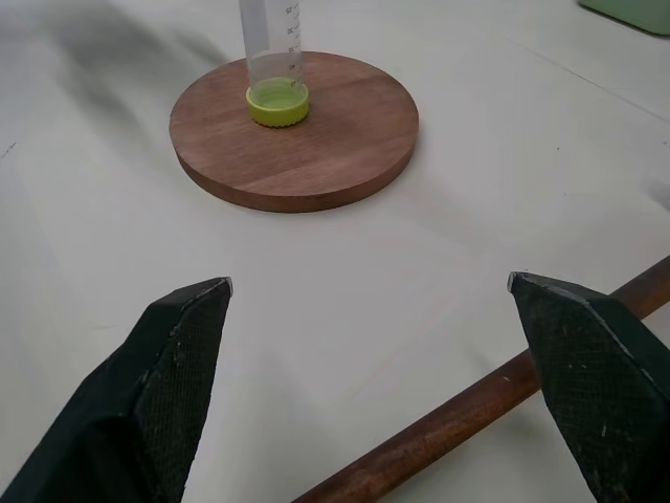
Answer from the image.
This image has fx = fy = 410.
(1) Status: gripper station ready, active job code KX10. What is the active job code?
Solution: KX10
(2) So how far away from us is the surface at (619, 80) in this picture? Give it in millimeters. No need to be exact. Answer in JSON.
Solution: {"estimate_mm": 306}
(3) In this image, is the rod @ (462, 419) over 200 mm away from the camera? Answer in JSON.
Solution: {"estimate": false}
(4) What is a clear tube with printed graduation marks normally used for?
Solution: It is normally used for holding and measuring liquids or samples.
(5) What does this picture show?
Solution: A gripper with two dark jaws is over a white surface that holds a round wooden board with a clear tube standing on it, a long reddish-brown rod, and part of a green object at the top right corner.
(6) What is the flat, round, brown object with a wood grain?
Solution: It is a round wooden board.
